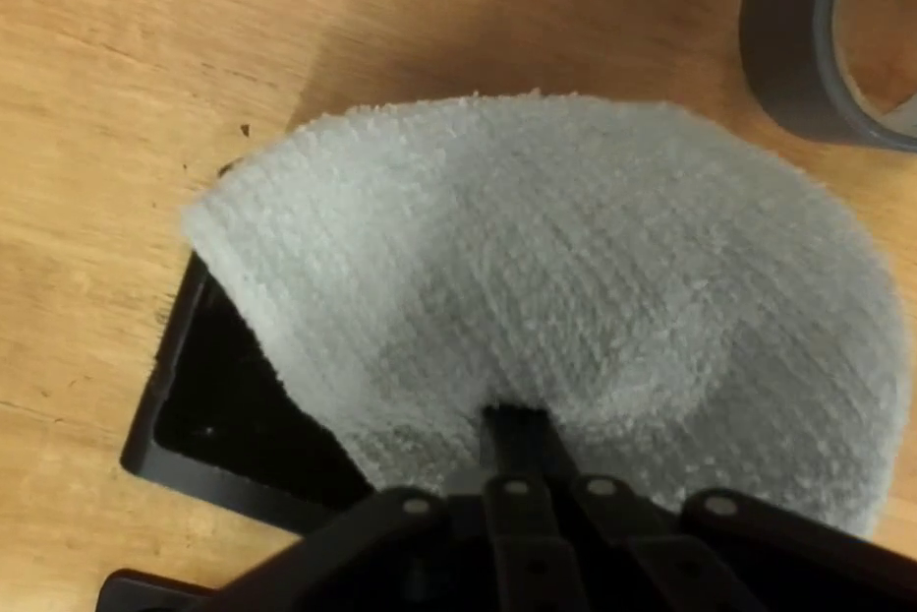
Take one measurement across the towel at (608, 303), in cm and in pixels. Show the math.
True size ≈ 15.3 cm
Edge pixels: (207, 264), (906, 333)
Size in the image = √((906 − 207)² + (333 − 264)²) = 702 px
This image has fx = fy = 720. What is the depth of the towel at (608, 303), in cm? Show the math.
Distance = focal length × true size / size in the image = 720 × 15.3 / 702 = 15.7 cm
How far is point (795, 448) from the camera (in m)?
0.15
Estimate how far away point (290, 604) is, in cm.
9.6
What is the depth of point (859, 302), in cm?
15.2
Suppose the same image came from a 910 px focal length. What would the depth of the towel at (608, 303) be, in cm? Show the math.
Distance = focal length × true size / size in the image = 910 × 15.3 / 702 = 19.8 cm
